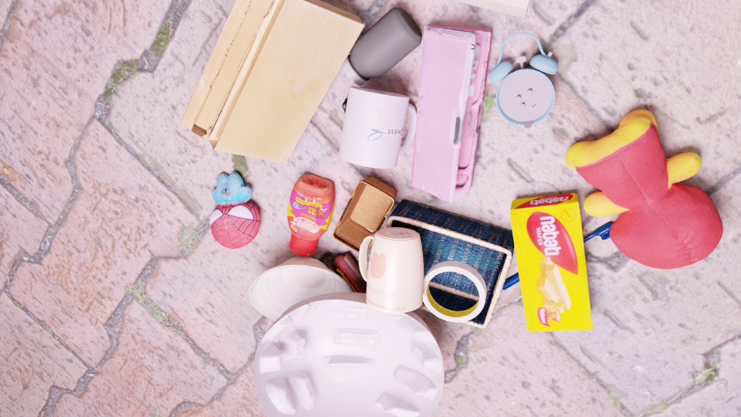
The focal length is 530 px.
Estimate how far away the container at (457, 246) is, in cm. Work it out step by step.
Edge pixels: (383, 225), (509, 263)
True size ~ 20.4 cm
Apparent size = sqrt((509 - 383)**2 + (263 - 225)**2) = 132 px
Depth = focal length * true size / apparent size = 530 * 20.4 / 132 = 81.9 cm
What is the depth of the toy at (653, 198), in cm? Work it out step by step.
Edge pixels: (622, 118), (702, 259)
True size ~ 20.9 cm
Apparent size = sqrt((702 - 622)**2 + (259 - 118)**2) = 162 px
Depth = focal length * true size / apparent size = 530 * 20.9 / 162 = 68.4 cm
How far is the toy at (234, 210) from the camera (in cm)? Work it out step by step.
Edge pixels: (236, 171), (228, 248)
True size ~ 13.3 cm
Apparent size = sqrt((236 - 228)**2 + (248 - 171)**2) = 77 px
Depth = focal length * true size / apparent size = 530 * 13.3 / 77 = 91.5 cm
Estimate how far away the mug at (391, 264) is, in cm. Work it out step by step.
Edge pixels: (391, 226), (391, 312)
True size ~ 12.4 cm
Apparent size = 312 - 226 = 86 px
Depth = focal length * true size / apparent size = 530 * 12.4 / 86 = 76.4 cm
